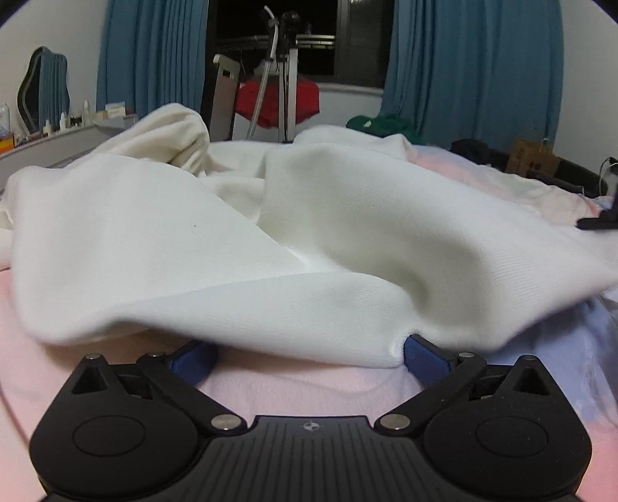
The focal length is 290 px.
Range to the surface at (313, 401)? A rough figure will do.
0.12 m
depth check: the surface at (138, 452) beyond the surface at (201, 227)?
no
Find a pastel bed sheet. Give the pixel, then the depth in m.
(290, 390), 0.13 m
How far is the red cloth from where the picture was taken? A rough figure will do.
1.12 m
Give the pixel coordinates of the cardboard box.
(533, 158)
